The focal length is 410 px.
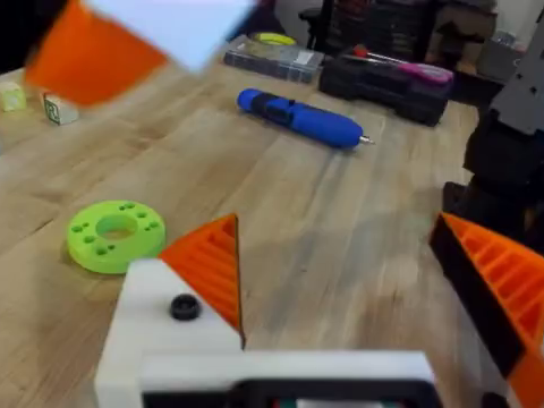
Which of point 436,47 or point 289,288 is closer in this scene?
point 289,288

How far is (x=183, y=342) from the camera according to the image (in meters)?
0.117

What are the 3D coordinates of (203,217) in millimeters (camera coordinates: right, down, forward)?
(-75, 14, 444)

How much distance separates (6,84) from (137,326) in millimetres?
579

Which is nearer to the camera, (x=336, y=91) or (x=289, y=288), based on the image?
(x=289, y=288)

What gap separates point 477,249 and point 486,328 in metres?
0.030

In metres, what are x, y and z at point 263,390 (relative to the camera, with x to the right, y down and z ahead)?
(-0.002, 0.047, 0.104)

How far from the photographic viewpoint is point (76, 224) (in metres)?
0.370

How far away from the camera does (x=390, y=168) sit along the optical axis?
61.1 cm

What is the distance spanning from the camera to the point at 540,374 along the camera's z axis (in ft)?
0.456

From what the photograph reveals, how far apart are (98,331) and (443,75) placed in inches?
28.09

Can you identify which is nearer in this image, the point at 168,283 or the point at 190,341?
the point at 190,341

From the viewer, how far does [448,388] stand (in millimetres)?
332

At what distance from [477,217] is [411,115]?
0.341 meters

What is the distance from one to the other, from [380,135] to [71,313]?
1.795 feet

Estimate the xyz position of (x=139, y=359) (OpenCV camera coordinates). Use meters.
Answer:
(-0.036, 0.042, 0.110)

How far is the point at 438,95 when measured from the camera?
2.418 feet

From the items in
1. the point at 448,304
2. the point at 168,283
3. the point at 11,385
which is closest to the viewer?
the point at 168,283

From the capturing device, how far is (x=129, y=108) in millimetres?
623

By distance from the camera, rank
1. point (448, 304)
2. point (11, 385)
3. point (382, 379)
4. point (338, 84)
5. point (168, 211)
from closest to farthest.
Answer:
point (382, 379) → point (11, 385) → point (448, 304) → point (168, 211) → point (338, 84)

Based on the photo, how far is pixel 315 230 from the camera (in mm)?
461

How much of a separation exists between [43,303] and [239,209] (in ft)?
0.728

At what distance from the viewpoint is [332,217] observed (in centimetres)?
48.9
